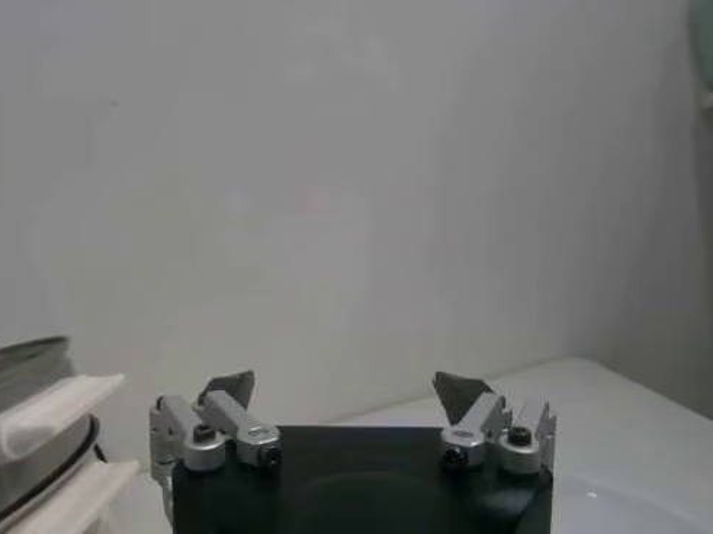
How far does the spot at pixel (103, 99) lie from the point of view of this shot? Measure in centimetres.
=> Somewhere near 55.2 centimetres.
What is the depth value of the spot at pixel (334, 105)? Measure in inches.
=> Roughly 22.5 inches.
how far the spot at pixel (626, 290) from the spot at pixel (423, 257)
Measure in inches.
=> 10.4 inches or so.
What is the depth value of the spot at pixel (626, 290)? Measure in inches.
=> About 24.5 inches from the camera.
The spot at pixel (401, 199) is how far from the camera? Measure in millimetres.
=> Roughly 588 millimetres from the viewpoint.
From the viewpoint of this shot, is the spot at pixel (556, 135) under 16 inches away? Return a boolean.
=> false
